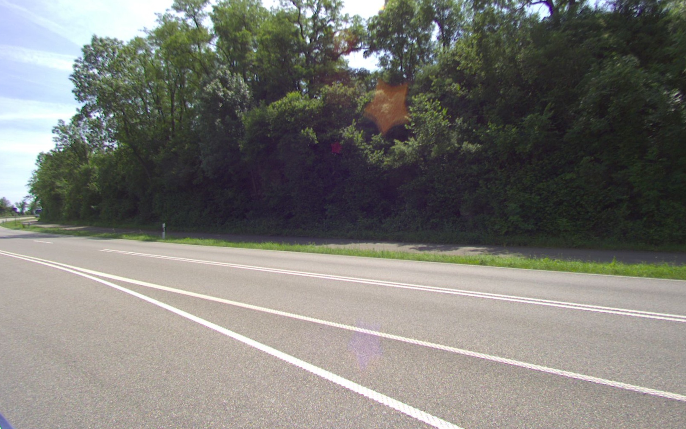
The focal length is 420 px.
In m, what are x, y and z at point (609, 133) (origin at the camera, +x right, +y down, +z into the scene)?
(10.56, -3.14, 17.12)

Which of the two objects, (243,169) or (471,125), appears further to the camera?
(243,169)

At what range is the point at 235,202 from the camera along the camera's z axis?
3347 cm

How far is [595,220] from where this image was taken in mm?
17122

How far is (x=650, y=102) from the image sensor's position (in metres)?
17.2

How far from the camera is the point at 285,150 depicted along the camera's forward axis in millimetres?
25959

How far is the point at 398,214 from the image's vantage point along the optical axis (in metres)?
23.7

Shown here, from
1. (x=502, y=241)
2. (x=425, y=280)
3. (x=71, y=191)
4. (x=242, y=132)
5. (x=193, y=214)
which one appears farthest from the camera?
(x=71, y=191)

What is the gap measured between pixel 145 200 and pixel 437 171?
35.0m

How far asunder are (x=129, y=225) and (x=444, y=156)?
3703 cm

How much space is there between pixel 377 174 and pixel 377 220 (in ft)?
8.31

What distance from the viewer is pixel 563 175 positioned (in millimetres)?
17684

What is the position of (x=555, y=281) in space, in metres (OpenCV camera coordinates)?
(4.35, 1.34, 8.87)

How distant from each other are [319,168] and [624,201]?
1560cm

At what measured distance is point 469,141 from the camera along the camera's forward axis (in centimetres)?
2136

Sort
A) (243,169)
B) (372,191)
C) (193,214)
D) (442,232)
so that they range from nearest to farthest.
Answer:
(442,232)
(372,191)
(243,169)
(193,214)

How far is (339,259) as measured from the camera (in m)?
13.8

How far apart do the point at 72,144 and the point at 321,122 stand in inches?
1987

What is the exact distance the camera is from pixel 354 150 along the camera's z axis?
24825 mm

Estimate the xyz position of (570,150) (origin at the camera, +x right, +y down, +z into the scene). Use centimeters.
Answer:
(949, -261, 1799)

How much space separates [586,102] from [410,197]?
10.3 meters

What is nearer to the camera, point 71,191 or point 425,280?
point 425,280
